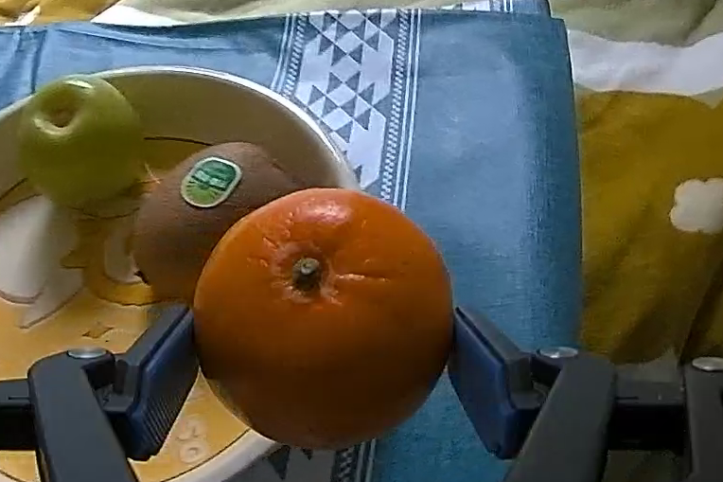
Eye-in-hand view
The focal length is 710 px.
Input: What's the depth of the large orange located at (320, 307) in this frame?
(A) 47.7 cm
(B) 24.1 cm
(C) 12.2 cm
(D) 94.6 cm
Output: (C) 12.2 cm
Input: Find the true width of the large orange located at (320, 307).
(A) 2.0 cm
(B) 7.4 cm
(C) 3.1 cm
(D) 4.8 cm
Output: (D) 4.8 cm
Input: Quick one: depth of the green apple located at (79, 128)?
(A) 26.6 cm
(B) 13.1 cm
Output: (A) 26.6 cm
